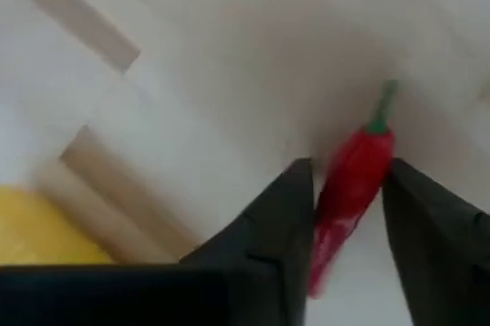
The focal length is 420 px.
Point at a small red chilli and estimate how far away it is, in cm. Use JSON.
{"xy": [351, 182], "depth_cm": 9.8}
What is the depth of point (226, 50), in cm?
10.9
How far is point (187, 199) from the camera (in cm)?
12.1
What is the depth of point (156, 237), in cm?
12.6
